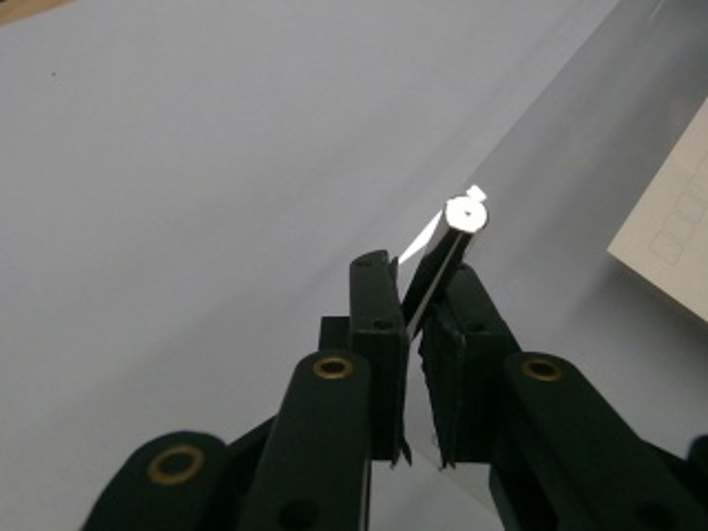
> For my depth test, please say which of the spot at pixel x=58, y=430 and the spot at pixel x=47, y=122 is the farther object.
spot at pixel x=47, y=122
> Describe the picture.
A black gripper holds a slim dark, shiny-ended object above a pale grey surface, with a tan printed item at the right edge.
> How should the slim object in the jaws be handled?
Keep a steady, gentle grip on its sides so that it doesn't slip or twist.
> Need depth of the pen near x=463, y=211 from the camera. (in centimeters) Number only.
8.6
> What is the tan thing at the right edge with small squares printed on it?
It looks like part of an envelope or a piece of card with a row of printed boxes.
